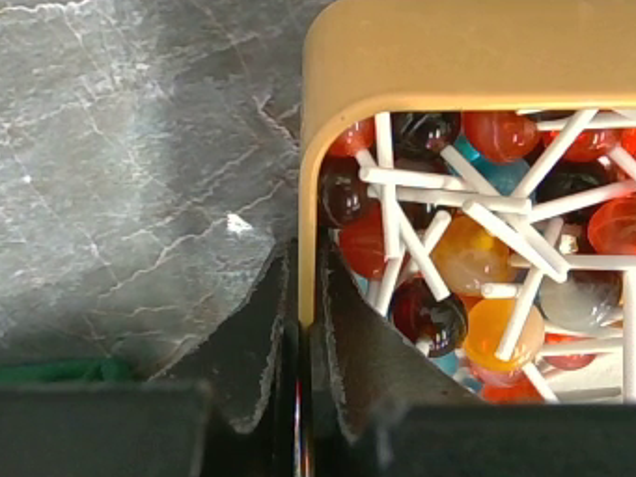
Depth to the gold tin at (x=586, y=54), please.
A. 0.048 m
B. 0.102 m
B. 0.102 m
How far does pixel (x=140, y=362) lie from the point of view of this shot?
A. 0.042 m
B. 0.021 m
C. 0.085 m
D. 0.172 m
D. 0.172 m
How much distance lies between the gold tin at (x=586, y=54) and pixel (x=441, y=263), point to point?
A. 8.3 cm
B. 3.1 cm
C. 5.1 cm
C. 5.1 cm
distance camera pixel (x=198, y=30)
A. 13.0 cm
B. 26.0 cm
A. 13.0 cm
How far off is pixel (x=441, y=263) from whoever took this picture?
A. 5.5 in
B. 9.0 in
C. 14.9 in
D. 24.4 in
A. 5.5 in
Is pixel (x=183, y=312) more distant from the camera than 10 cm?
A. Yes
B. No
A. Yes
